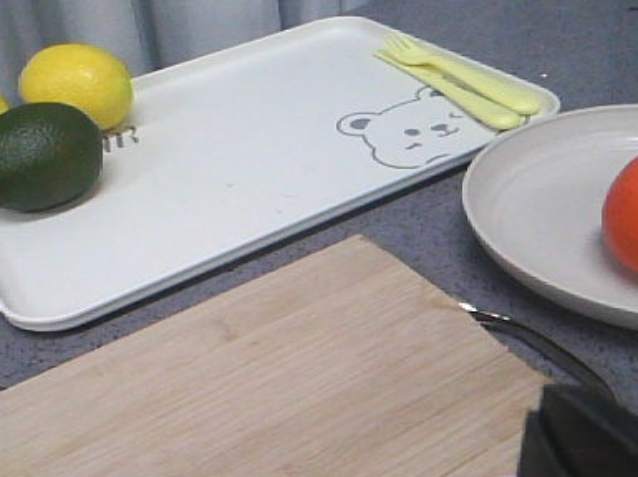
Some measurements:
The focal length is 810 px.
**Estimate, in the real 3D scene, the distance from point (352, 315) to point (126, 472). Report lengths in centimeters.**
12.8

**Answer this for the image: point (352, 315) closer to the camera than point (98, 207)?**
Yep.

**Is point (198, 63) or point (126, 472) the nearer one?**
point (126, 472)

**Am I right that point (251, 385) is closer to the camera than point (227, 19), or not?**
Yep.

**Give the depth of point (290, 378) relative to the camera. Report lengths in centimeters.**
35.4

